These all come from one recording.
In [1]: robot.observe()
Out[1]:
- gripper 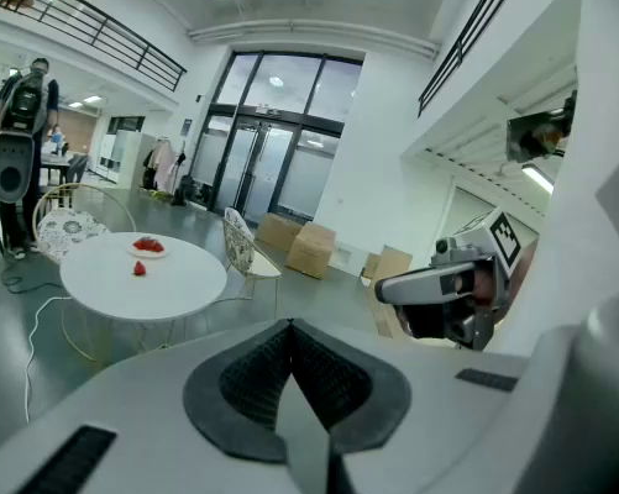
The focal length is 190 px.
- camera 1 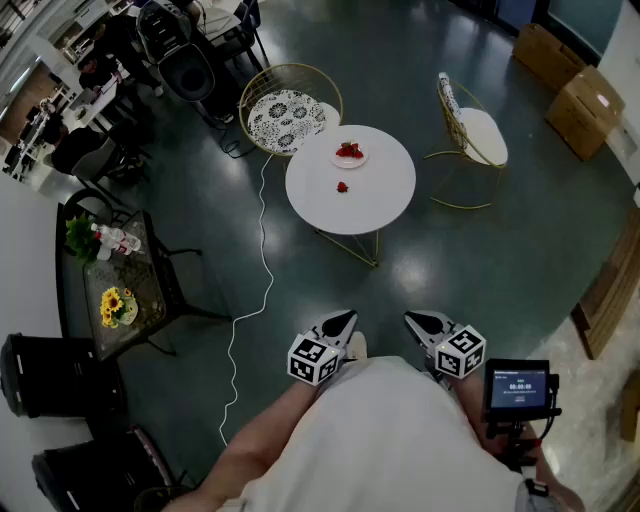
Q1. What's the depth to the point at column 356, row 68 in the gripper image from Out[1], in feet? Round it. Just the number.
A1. 10

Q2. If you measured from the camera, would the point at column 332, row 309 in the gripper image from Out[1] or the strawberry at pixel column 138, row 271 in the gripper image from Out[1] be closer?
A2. strawberry at pixel column 138, row 271 in the gripper image from Out[1]

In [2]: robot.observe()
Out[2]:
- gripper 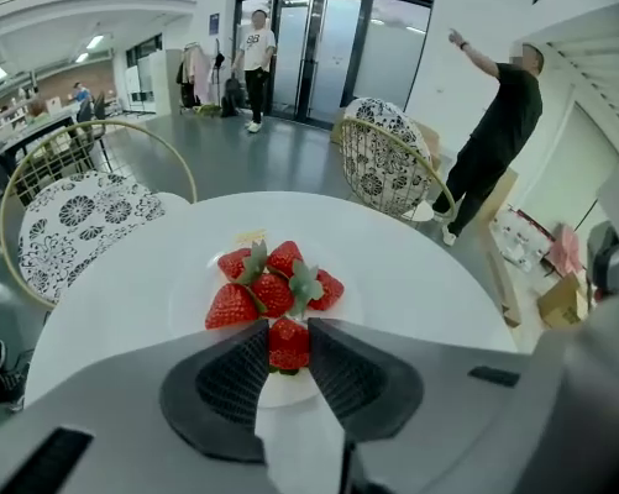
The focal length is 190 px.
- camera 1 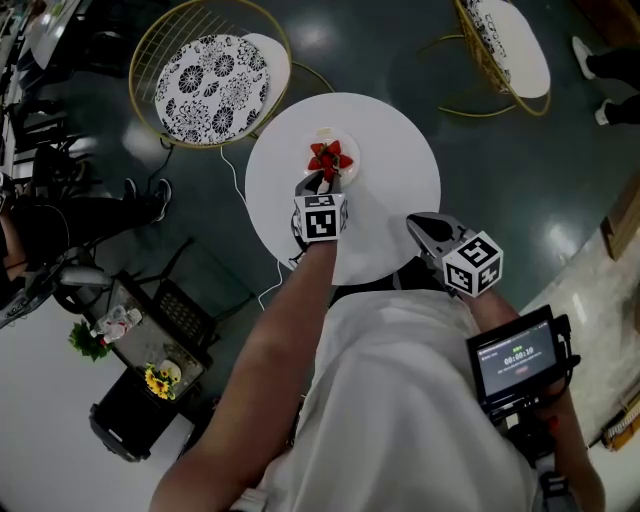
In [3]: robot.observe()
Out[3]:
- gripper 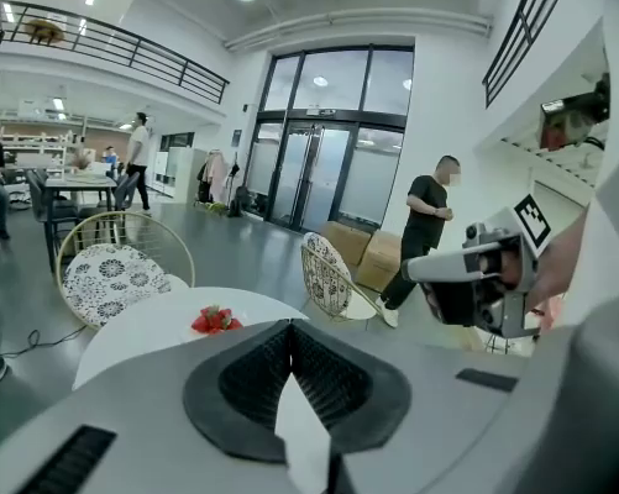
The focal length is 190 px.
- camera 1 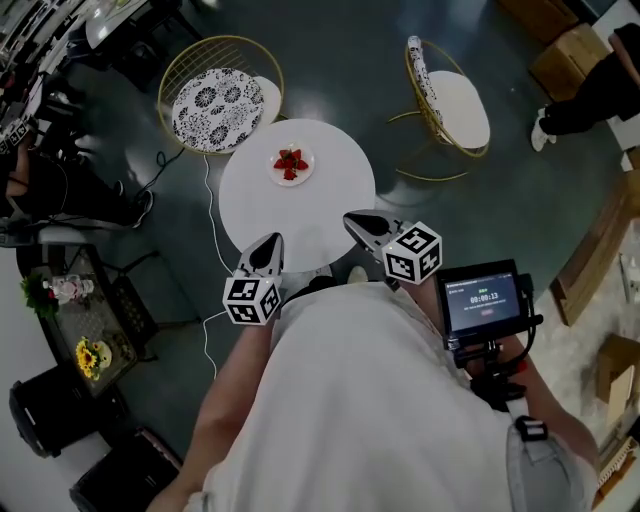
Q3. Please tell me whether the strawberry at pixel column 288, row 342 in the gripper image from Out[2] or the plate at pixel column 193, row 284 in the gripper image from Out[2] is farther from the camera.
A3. plate

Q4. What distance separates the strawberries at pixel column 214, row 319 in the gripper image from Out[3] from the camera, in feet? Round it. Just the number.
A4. 1

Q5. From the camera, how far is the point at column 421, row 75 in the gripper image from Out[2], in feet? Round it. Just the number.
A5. 6

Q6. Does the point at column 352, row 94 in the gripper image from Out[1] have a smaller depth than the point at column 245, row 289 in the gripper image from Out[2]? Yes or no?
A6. no

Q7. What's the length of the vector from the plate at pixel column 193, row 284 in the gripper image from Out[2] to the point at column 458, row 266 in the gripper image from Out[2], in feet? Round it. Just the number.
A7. 1

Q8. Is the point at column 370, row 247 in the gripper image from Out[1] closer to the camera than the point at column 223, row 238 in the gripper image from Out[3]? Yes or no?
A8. no

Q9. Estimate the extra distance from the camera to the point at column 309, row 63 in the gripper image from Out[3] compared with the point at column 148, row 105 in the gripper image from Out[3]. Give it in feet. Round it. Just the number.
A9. 2

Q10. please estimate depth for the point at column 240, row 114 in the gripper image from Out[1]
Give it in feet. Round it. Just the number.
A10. 12

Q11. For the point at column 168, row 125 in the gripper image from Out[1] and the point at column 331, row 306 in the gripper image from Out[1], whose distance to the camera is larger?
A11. point at column 168, row 125 in the gripper image from Out[1]

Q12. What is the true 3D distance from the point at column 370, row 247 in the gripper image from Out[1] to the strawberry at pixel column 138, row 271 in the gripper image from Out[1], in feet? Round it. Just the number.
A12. 12

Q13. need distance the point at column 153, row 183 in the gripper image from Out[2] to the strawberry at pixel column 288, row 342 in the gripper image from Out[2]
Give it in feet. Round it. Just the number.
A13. 7

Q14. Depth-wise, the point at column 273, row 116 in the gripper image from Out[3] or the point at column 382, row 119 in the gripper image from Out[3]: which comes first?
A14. point at column 382, row 119 in the gripper image from Out[3]

